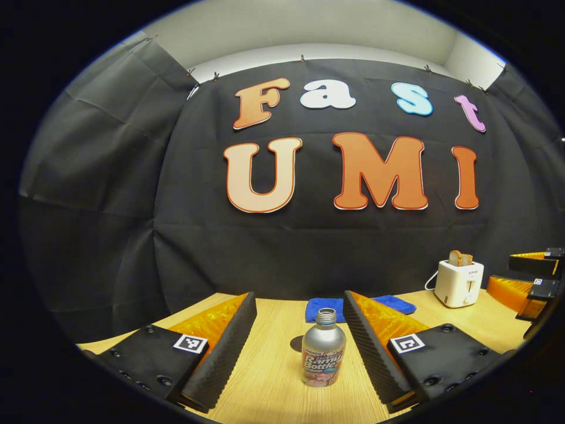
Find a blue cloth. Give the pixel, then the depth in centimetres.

(396, 304), 43.7 cm

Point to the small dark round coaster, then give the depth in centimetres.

(297, 343), 32.1 cm

